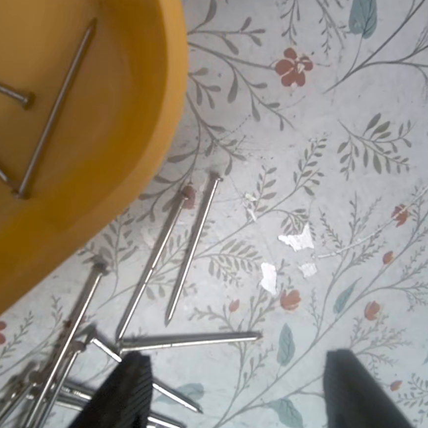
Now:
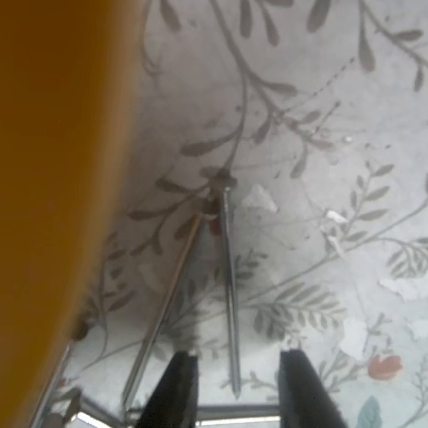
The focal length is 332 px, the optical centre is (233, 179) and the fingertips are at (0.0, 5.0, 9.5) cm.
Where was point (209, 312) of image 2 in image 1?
[181, 260]
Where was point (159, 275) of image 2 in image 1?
[152, 235]
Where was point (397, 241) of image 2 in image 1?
[284, 211]
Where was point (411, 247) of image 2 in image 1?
[292, 215]
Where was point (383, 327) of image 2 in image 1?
[285, 269]
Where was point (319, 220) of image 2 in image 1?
[241, 199]
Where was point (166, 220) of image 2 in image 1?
[158, 199]
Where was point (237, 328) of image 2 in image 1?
[199, 272]
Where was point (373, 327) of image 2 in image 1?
[279, 269]
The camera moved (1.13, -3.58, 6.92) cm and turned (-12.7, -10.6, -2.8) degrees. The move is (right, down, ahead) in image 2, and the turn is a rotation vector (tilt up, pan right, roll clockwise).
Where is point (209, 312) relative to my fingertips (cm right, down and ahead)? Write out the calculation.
Match in image 1: (181, 260)
Lens distortion: small
Corrected for the turn = (181, 260) rotated by (12.7, 10.6, 2.8) degrees = (242, 183)
Shift in y = 183 − 312 = -129 px
Pixels from centre = 183 − 179 = 4 px
Depth = (focal length × move down − pixels from centre × move ahead) / shift = (332 × (-3.58) − 4 × 6.92) / (-129) = (-1188.56 − 27.68) / (-129) = -1216.24 / (-129) = 9.4 cm
Right of the camera ≈ -0.7 cm
Down from the camera ≈ 3.5 cm
From the fingertips = (right, down, depth) − fingertips = (-0.7, 3.5, 9.4) − (0.0, 5.0, 9.5) = (-0.7, -1.5, -0.1) cm
Is that point where the fingertips would close? maybe
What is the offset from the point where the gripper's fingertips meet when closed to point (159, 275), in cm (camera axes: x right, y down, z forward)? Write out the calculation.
Match in image 1: (152, 235)
Lens distortion: small
Corrected for the turn = (152, 235) rotated by (12.7, 10.6, 2.8) degrees = (215, 158)
Shift in y = 158 − 275 = -117 px
Pixels from centre = 158 − 179 = -21 px
Depth = (focal length × move down − pixels from centre × move ahead) / shift = (332 × (-3.58) − (-21) × 6.92) / (-117) = (-1188.56 − (-145.32)) / (-117) = -1043.24 / (-117) = 8.9 cm
Right of the camera ≈ -2.0 cm
Down from the camera ≈ 2.4 cm
From the fingertips = (right, down, depth) − fingertips = (-2.0, 2.4, 8.9) − (0.0, 5.0, 9.5) = (-2.0, -2.6, -0.6) cm
Is that point where the fingertips would close? no
